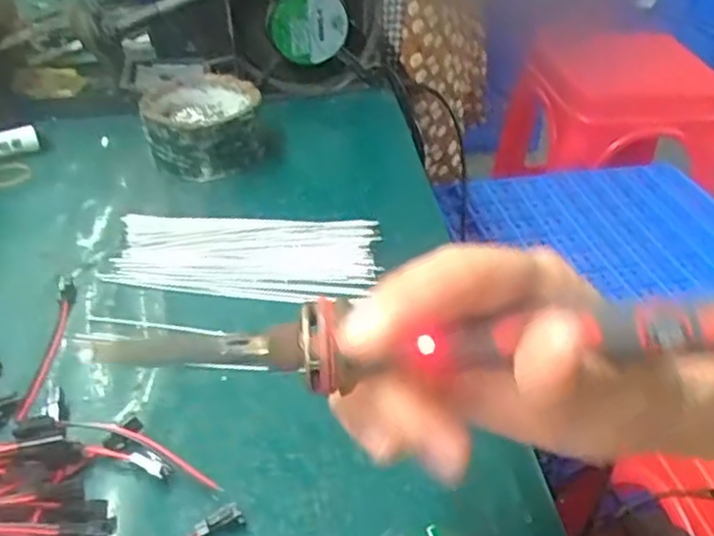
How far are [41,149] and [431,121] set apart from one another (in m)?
0.714

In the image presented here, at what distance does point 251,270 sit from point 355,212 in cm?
8.8

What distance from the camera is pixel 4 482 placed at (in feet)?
0.991

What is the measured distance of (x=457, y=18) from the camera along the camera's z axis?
113.5cm

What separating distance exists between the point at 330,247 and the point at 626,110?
105.1 cm

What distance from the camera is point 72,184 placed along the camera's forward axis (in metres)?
0.507

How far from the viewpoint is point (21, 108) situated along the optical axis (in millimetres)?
566

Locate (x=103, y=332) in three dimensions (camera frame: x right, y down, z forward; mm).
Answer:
(-134, 34, 396)

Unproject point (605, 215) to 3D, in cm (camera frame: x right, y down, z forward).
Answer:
(37.5, -7.9, 112.9)

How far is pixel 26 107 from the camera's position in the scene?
56.7cm

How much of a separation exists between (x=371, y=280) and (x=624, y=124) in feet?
3.377

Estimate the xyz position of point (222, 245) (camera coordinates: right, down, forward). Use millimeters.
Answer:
(-79, -13, 441)

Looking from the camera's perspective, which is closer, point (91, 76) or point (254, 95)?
point (254, 95)

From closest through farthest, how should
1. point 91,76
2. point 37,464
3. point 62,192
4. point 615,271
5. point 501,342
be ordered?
point 501,342 → point 37,464 → point 62,192 → point 91,76 → point 615,271

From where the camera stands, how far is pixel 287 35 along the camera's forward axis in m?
0.585

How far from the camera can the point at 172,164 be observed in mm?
514

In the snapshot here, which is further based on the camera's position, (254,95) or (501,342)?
(254,95)

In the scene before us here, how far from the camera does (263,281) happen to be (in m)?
0.424

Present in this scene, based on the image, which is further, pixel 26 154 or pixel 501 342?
pixel 26 154

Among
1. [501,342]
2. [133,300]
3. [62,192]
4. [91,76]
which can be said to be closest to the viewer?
[501,342]

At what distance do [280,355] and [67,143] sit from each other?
1.356ft

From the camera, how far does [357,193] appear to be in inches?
19.61

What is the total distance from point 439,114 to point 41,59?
0.679 metres
